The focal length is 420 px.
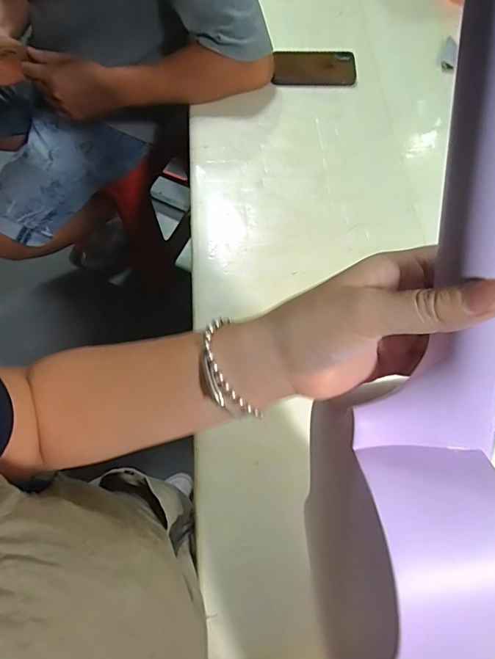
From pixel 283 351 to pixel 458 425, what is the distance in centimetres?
9.0

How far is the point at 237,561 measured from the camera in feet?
1.426

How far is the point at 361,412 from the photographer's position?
0.686ft

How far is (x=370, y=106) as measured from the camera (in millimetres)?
659

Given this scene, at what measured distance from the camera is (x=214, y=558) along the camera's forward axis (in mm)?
437

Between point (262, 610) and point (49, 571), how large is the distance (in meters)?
0.316

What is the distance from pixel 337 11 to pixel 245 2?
23.8cm

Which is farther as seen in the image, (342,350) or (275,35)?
(275,35)

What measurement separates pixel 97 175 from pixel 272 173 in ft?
1.497

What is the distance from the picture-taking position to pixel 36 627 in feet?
0.509

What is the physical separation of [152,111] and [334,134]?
16.41 inches

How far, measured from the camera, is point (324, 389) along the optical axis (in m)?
0.223

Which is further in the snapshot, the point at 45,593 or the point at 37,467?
the point at 37,467

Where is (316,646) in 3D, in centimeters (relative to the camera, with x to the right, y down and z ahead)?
(6.5, 29.5, 39.2)

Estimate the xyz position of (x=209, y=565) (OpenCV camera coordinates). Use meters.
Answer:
(-0.039, 0.245, 0.436)

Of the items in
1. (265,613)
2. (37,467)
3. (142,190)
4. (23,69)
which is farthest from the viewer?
(142,190)

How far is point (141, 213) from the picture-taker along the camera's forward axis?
1.163 m

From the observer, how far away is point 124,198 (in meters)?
1.006

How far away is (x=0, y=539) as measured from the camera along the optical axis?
6.73 inches

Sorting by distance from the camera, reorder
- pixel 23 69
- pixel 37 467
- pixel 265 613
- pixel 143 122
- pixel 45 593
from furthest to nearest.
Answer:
1. pixel 143 122
2. pixel 23 69
3. pixel 265 613
4. pixel 37 467
5. pixel 45 593

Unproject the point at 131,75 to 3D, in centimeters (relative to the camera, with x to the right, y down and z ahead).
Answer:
(-17.3, -38.1, 62.9)

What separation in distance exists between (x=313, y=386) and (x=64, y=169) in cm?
81.7
